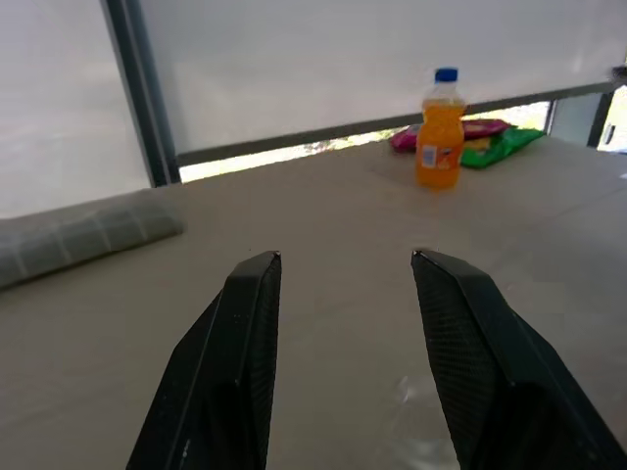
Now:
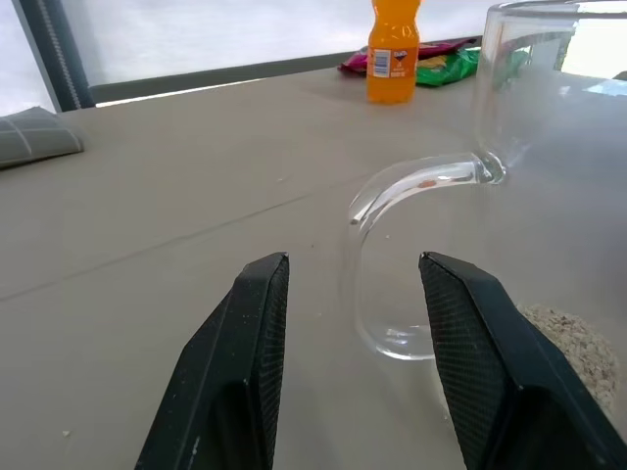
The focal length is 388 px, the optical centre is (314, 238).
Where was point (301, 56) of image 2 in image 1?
[356, 122]
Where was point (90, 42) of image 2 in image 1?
[180, 119]
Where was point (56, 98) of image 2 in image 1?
[150, 168]
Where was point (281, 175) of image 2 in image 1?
[340, 271]
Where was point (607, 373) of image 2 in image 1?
out of view
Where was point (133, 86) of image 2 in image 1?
[211, 153]
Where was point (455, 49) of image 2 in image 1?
[498, 132]
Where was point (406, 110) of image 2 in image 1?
[450, 197]
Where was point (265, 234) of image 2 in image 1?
[328, 333]
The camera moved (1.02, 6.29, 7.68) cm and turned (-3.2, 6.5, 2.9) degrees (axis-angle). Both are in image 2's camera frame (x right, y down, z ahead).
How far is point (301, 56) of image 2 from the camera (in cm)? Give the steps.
Same point in image 1: (356, 122)
Lens distortion: small
Without the rotation = (356, 122) rotated by (3.2, -6.5, -2.9) degrees = (306, 98)
Shift in y = 98 - 56 = 42 px
Pixels from centre = 98 - 238 = -140 px
Depth = (focal length * move down - pixels from centre * move ahead) / shift = (388 * 6.29 - (-140) * 7.68) / 42 = (2440.52 - (-1075.2)) / 42 = 3515.72 / 42 = 83.7 cm
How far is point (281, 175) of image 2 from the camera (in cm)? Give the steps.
Same point in image 1: (340, 271)
Lens distortion: small
Without the rotation = (340, 271) rotated by (3.2, -6.5, -2.9) degrees = (297, 249)
Shift in y = 249 - 175 = 74 px
Pixels from centre = 249 - 238 = 11 px
Depth = (focal length * move down - pixels from centre * move ahead) / shift = (388 * 6.29 - 11 * 7.68) / 74 = (2440.52 - 84.48) / 74 = 2356.04 / 74 = 31.8 cm
